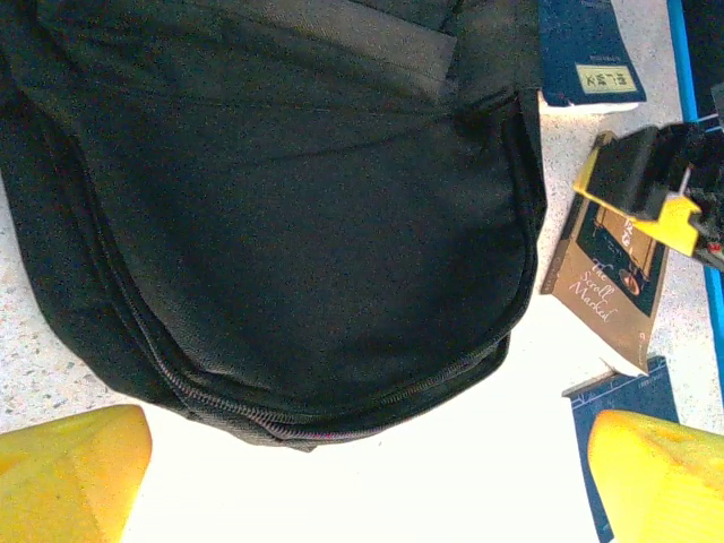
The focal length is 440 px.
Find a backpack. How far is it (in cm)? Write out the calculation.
Location: (277, 200)
Edges: (15, 225), (541, 225)
Size in pixels = 541 - 15 = 526 px
Physical size ≈ 29.8 cm
Distance = focal length · physical size / size in pixels = 440 · 29.8 / 526 = 24.9 cm
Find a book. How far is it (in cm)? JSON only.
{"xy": [589, 72], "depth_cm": 44.0}
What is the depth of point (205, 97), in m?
0.223
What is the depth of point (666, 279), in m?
0.525
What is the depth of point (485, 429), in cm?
34.4
